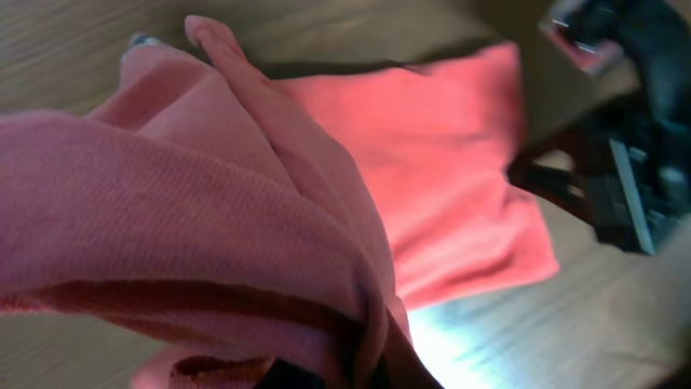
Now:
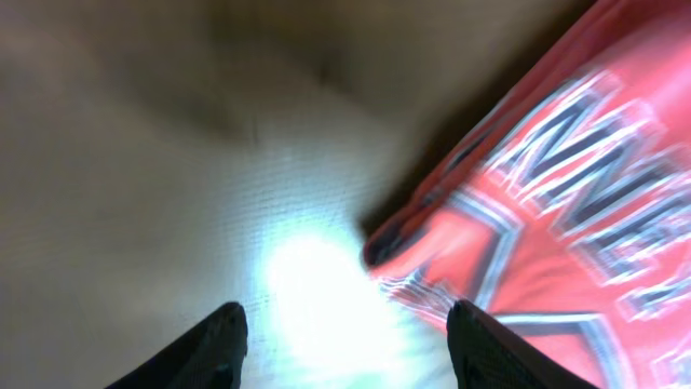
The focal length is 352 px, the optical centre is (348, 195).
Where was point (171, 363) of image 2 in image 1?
on the gripper
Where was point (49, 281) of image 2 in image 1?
[72, 320]
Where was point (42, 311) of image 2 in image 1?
[71, 343]
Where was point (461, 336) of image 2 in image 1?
on the gripper
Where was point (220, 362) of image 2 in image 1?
on the gripper
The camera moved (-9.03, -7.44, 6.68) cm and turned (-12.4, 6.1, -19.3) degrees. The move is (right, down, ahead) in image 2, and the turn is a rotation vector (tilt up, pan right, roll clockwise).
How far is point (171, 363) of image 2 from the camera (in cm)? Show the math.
Match in image 1: it moves with the camera, so can't triangulate
Depth by eye ≈ 6.1 cm
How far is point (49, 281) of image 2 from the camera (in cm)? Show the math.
Match in image 1: (72, 320)
Lens distortion: small
Without the rotation = (72, 320) rotated by (12.4, -6.1, 19.3) degrees = (-1, 139)
Parallax in y = 139 − 281 = -142 px
Pixels from centre = 139 − 195 = -56 px
Depth = (focal length × move down − pixels from centre × move ahead) / parallax = (352 × (-7.44) − (-56) × 6.68) / (-142) = (-2618.88 − (-374.08)) / (-142) = -2244.8 / (-142) = 15.8 cm
